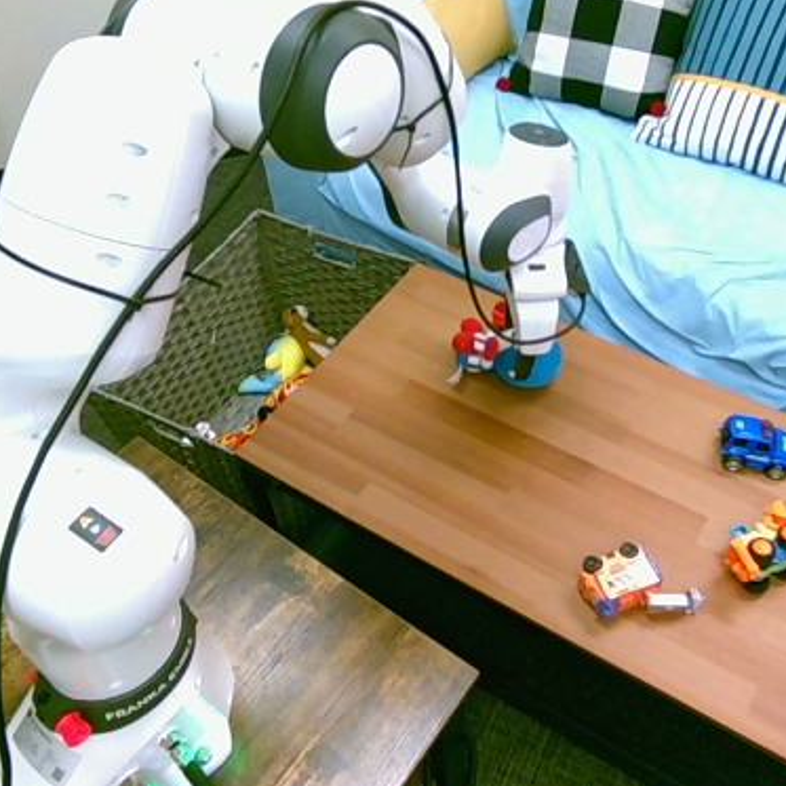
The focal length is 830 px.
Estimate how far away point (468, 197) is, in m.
0.88
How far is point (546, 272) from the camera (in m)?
0.97
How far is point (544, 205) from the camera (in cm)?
89.2
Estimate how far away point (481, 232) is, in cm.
86.9
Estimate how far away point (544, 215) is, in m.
0.89
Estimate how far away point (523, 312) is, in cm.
98.1
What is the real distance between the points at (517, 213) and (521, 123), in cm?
11.7
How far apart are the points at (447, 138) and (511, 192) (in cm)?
21.2
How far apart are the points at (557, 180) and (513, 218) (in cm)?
8.5
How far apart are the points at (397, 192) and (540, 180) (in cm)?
15.4
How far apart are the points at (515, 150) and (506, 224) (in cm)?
8.7
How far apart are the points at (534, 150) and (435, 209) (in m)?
0.12
